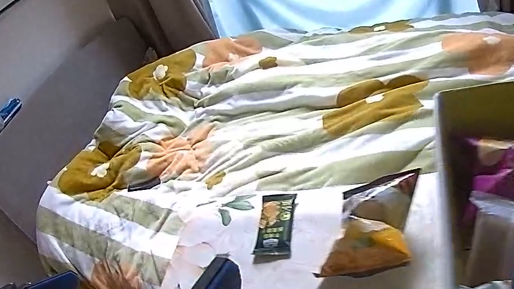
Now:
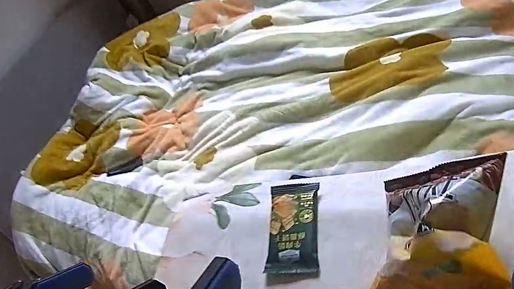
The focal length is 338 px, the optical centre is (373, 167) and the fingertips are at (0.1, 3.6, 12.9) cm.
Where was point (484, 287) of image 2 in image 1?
[390, 258]
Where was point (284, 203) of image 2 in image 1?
[270, 207]
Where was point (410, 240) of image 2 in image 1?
[345, 226]
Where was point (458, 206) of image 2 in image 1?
[377, 203]
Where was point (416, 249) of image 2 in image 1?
[347, 231]
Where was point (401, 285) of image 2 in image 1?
[339, 259]
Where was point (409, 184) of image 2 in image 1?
[356, 192]
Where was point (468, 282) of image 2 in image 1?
[379, 254]
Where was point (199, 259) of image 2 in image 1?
[206, 249]
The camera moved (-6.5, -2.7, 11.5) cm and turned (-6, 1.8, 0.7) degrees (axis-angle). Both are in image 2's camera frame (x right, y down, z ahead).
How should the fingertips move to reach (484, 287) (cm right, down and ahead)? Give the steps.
Match in image 1: (390, 258)
Lens distortion: too large to triangulate
Depth ≈ 19.9 cm
Right of the camera ≈ 7.1 cm
Down from the camera ≈ 7.7 cm
Offset = (right, down, depth) - fingertips = (7.1, 7.7, 19.9) - (0.1, 3.6, 12.9) = (7.0, 4.1, 7.0) cm
Between the fingers? no
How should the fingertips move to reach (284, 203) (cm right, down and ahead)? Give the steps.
Match in image 1: (270, 207)
Lens distortion: small
With the camera's turn undone = (270, 207) rotated by (6, -1.8, -0.7) degrees = (259, 173)
Shift in y = 173 - 203 = -30 px
Pixels from centre = 173 - 167 = 6 px
Depth = (focal length × move down - pixels from centre × move ahead) / shift = (338 × (-2.7) - 6 × 11.5) / (-30) = (-912.6 - 69) / (-30) = -981.6 / (-30) = 32.7 cm
Right of the camera ≈ -8.8 cm
Down from the camera ≈ 3.6 cm
Offset = (right, down, depth) - fingertips = (-8.8, 3.6, 32.7) - (0.1, 3.6, 12.9) = (-8.9, 0.0, 19.8) cm
Between the fingers? no
